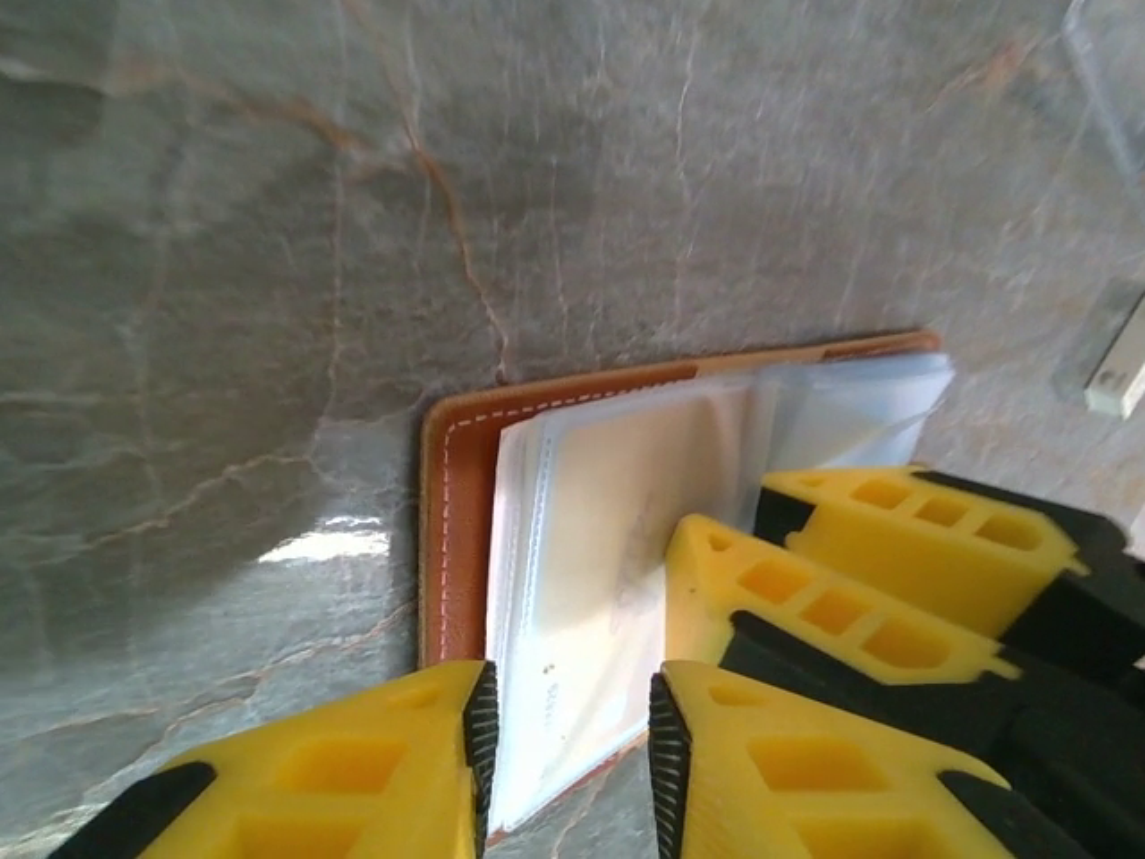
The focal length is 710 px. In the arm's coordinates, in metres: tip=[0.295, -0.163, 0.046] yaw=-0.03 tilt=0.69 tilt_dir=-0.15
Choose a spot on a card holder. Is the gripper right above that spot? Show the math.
Card holder: at (457, 519)
Spot straight below the gripper: (447, 567)
Gap right in the image ≈ 0.004 m
Gap up in the image ≈ 0.008 m
Image right, in the arm's axes = (cos(yaw), sin(yaw)) = (cos(-0.03), sin(-0.03)) = (1.000, -0.030)
Image up, in the arm's axes = (-sin(yaw), cos(yaw)) = (0.030, 1.000)
Move = gap right * image right + gap up * image up = 0.004 * (1.000, -0.030) + 0.008 * (0.030, 1.000) = (0.004, 0.008) m
New position = tip + move = (0.295, -0.163) + (0.004, 0.008) = (0.299, -0.155) m
Distance to move = sqrt(0.004^2 + 0.008^2) = 0.009 m
Lined up (within 0.02 m)? 0.009 < 0.02, so yes
